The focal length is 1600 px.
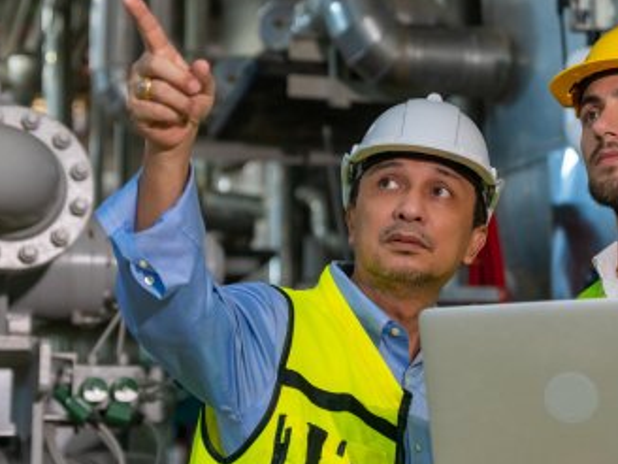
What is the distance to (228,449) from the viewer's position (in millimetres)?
2771

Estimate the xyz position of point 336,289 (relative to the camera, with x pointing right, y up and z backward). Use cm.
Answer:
(5, -11, -297)

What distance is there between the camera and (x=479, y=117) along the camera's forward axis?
7471mm

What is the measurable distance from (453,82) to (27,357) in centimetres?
252

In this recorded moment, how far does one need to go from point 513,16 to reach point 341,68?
2.99 ft

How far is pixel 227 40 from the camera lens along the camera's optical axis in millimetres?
12247

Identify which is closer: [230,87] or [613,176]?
[613,176]

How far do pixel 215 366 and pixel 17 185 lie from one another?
8.37 ft

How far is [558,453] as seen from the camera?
2.27m

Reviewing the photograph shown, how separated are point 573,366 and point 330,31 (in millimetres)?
4897

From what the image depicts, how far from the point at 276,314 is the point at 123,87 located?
199 inches

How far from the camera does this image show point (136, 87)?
2373 millimetres

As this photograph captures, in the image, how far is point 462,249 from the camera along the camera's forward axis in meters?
3.03

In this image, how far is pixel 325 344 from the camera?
288 centimetres

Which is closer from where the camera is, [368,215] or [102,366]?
[368,215]

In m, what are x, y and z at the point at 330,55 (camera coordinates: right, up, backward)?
(0.10, 0.82, -7.47)

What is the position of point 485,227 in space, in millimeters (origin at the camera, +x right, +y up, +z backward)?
(348, 9, -3151)

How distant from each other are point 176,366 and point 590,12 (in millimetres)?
3964

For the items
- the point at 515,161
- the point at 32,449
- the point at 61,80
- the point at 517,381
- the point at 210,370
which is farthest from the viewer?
the point at 61,80

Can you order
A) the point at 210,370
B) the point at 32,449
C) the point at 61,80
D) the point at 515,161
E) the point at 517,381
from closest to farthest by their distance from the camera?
the point at 517,381, the point at 210,370, the point at 32,449, the point at 515,161, the point at 61,80

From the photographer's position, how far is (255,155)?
8.40 metres

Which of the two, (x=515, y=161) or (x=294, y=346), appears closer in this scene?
(x=294, y=346)

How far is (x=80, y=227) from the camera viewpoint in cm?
548
